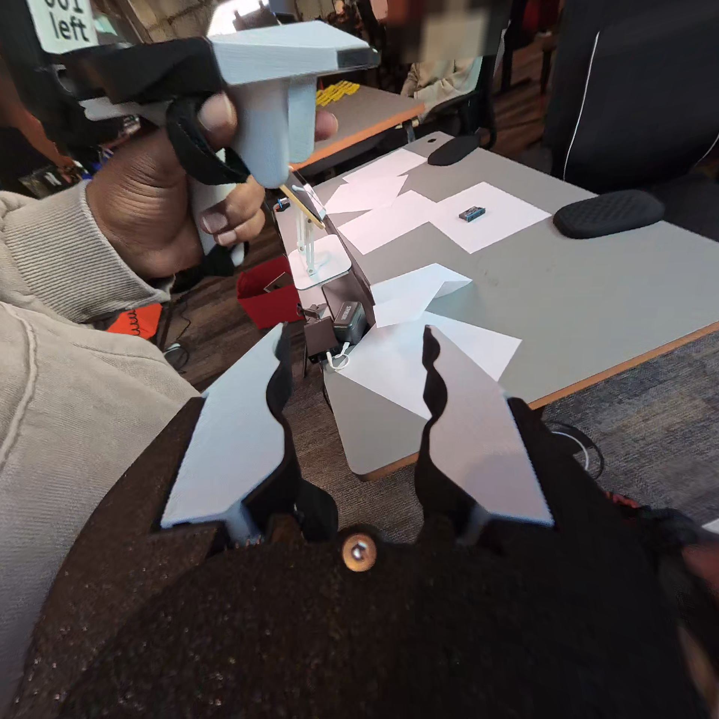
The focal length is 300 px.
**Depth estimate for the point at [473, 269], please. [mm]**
Approximately 682 mm.

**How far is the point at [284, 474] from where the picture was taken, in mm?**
Approximately 70 mm.

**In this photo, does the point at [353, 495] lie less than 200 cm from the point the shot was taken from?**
Yes.

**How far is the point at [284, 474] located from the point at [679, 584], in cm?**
Approximately 59.5 cm.

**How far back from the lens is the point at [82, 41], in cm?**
Approximately 16.3 cm.

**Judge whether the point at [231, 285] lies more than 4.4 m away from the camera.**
No.

